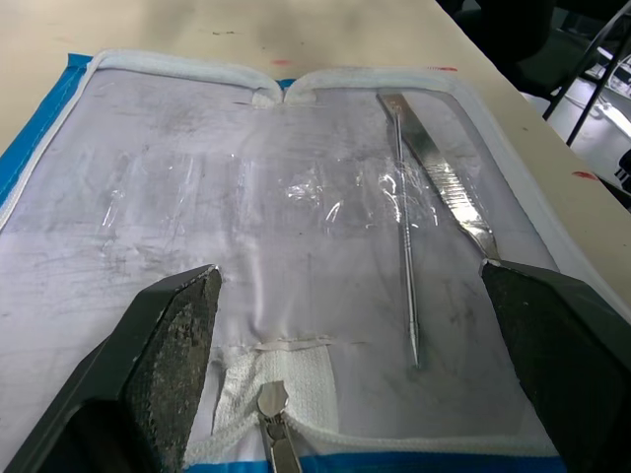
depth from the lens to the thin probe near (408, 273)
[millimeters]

117 mm

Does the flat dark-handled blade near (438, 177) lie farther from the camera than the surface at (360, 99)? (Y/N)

N

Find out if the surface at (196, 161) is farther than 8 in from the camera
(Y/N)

N

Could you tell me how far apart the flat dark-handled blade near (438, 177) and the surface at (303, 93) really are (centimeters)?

7.8 cm

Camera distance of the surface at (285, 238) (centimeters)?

12.4 cm

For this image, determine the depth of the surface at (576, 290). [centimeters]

7.2 cm

